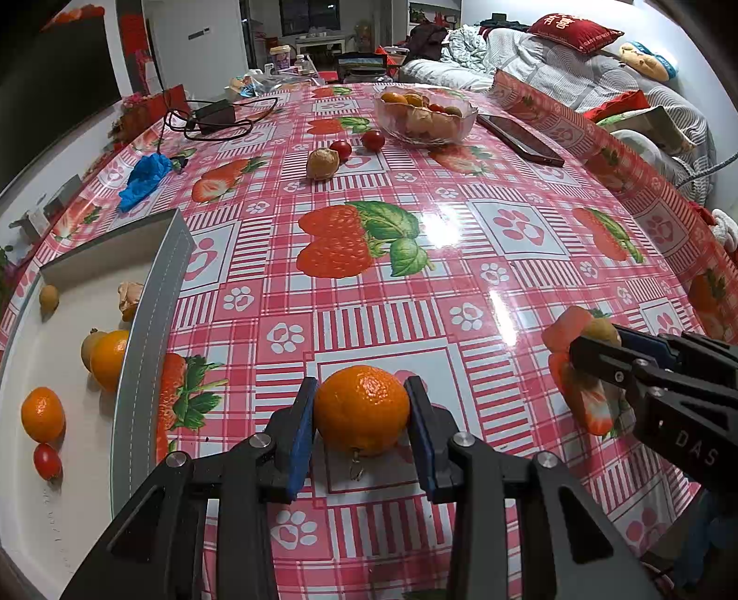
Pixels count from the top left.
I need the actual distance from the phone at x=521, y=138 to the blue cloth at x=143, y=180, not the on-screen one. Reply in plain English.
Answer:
Straight-line distance, the phone at x=521, y=138 to the blue cloth at x=143, y=180: 51.0 cm.
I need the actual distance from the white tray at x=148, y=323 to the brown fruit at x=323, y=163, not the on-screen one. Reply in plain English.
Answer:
Straight-line distance, the white tray at x=148, y=323 to the brown fruit at x=323, y=163: 18.1 cm.
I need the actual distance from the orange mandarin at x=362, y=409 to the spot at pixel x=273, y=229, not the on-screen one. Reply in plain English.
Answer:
Straight-line distance, the orange mandarin at x=362, y=409 to the spot at pixel x=273, y=229: 15.0 cm.
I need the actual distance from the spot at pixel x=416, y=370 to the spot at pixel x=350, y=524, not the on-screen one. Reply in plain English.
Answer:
Straight-line distance, the spot at pixel x=416, y=370 to the spot at pixel x=350, y=524: 7.6 cm.
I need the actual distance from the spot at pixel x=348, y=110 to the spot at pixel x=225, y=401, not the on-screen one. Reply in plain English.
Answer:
Straight-line distance, the spot at pixel x=348, y=110 to the spot at pixel x=225, y=401: 43.5 cm.
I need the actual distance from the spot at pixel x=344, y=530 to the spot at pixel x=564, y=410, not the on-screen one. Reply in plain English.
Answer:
Straight-line distance, the spot at pixel x=344, y=530 to the spot at pixel x=564, y=410: 11.9 cm.
